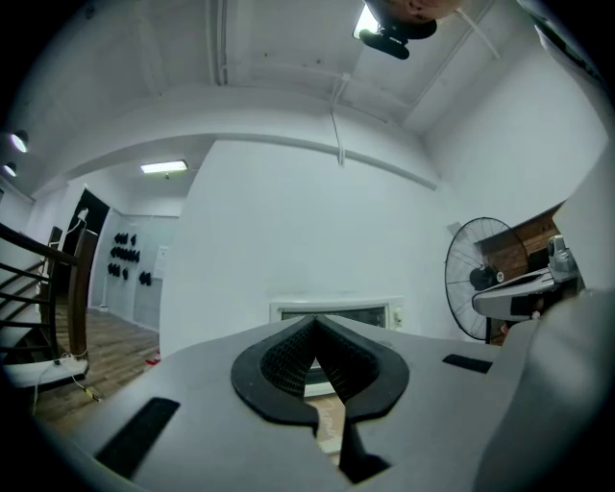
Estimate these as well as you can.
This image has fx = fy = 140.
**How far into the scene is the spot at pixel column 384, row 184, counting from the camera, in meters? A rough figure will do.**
Its depth is about 1.10 meters.

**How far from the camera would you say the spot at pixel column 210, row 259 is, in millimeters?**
It's roughly 643 millimeters from the lens.

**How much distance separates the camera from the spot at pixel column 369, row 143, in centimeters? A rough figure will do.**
I'd estimate 118 centimeters.

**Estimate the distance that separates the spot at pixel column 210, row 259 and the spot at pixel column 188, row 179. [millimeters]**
approx 2588 millimeters

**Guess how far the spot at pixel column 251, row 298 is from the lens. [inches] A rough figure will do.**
Approximately 25 inches.

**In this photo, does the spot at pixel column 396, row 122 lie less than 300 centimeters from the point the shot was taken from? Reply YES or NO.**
YES.

